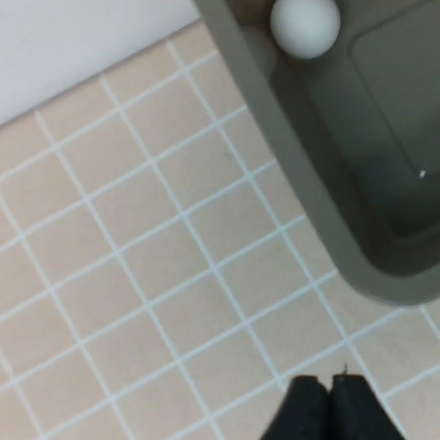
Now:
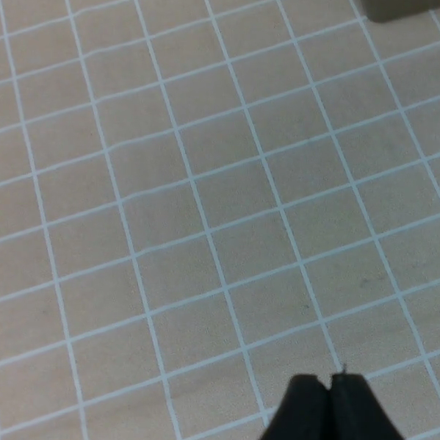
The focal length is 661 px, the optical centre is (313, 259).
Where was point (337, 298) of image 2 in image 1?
out of view
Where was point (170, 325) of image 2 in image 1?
out of view
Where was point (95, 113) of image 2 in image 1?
[121, 415]
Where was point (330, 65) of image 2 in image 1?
[366, 315]
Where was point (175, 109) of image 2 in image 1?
[207, 398]
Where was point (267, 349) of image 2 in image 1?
out of view
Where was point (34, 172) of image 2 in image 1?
out of view
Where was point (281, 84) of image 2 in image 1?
[316, 348]
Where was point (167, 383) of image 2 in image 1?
out of view
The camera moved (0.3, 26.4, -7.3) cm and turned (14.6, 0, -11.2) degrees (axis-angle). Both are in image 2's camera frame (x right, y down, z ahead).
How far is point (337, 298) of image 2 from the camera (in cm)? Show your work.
Match in image 1: out of view, so can't triangulate
Depth ≈ 38.4 cm
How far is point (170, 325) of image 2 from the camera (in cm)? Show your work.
Match in image 1: out of view, so can't triangulate
Depth ≈ 38.5 cm
